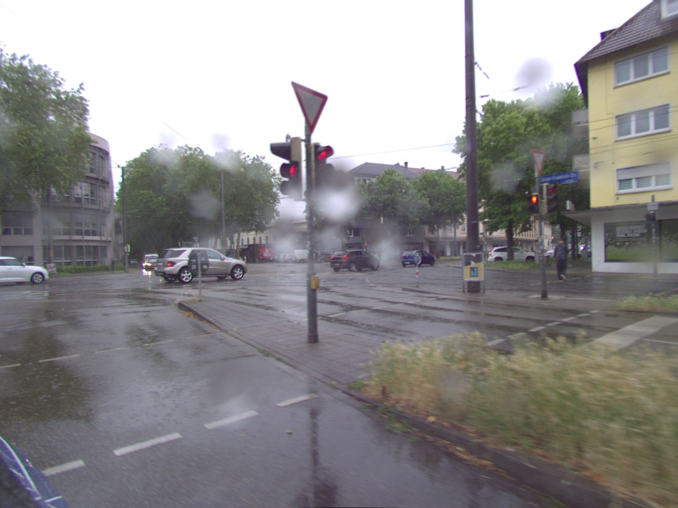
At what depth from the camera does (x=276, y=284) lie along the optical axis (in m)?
20.4

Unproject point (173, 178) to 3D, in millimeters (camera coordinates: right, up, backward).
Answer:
(-29686, 13203, -77061)

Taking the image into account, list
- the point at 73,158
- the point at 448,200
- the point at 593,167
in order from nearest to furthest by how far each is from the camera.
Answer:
the point at 593,167 → the point at 73,158 → the point at 448,200

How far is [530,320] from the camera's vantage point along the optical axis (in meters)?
8.30

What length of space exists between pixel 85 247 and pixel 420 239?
2077 inches

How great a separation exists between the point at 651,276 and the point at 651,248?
4.40 feet

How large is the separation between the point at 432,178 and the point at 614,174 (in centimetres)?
4949

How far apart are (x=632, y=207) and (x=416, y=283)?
39.0ft

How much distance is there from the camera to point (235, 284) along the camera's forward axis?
20.7m

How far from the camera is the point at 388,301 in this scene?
1213cm

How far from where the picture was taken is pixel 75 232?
54597 mm

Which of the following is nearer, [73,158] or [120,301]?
[120,301]

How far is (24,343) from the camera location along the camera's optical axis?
24.7ft

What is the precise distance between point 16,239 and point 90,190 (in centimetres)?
1012

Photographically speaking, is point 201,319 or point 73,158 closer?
point 201,319

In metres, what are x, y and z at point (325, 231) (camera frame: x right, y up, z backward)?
(-2.00, 3.39, -64.69)

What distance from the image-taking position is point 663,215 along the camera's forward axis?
20.2 meters

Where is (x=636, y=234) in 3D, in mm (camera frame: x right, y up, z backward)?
(15290, 965, -21167)

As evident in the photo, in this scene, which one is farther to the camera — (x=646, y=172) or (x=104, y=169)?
(x=104, y=169)

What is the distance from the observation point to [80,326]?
30.3ft

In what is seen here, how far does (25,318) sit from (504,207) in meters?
30.5

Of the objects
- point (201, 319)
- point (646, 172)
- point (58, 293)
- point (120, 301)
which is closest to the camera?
point (201, 319)

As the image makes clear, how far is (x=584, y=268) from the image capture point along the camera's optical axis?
27306 mm
